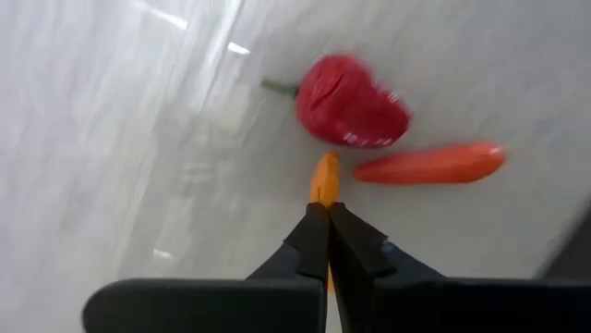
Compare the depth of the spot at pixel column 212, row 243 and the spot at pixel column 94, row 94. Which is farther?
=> spot at pixel column 212, row 243
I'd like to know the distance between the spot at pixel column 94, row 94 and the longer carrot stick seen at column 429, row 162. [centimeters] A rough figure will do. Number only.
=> 12
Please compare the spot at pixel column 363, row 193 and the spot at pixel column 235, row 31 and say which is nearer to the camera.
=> spot at pixel column 235, row 31
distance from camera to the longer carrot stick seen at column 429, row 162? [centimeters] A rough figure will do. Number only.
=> 11
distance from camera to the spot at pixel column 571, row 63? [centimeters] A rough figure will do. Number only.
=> 11
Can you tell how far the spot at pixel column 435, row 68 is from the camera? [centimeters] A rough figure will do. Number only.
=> 11
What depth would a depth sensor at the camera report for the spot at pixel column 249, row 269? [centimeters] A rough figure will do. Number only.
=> 13
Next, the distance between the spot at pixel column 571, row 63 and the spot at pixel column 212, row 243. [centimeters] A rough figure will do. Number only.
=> 16
